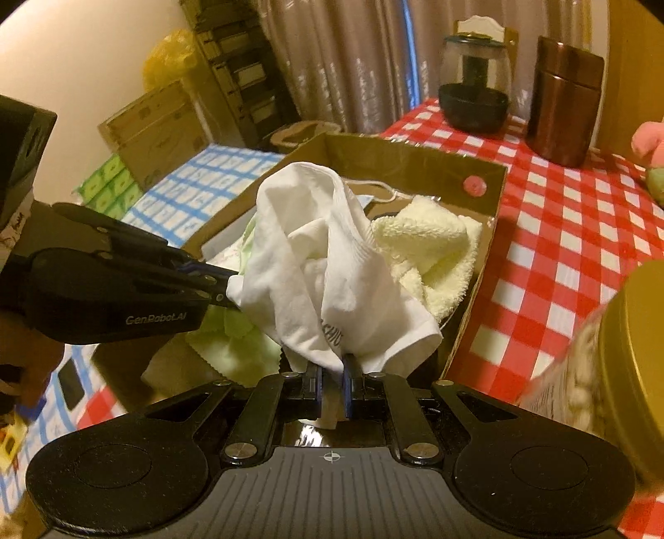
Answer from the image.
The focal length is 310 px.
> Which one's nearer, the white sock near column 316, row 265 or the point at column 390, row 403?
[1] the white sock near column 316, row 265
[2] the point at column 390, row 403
2
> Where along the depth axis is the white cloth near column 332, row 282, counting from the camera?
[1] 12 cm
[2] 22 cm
1
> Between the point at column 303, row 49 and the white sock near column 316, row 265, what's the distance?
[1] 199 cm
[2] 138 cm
1
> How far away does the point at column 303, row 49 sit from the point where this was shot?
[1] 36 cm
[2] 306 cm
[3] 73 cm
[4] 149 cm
4
